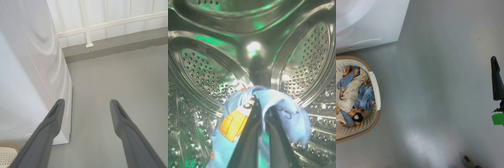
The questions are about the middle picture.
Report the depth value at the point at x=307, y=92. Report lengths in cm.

Approx. 35.8cm

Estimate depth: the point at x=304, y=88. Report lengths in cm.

Approx. 36.2cm

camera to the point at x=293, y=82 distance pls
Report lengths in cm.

Approx. 36.6cm

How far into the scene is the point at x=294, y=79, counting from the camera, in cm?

Approx. 36.2cm

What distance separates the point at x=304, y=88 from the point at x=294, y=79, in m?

Approx. 0.046m

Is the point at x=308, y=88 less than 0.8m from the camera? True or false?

True

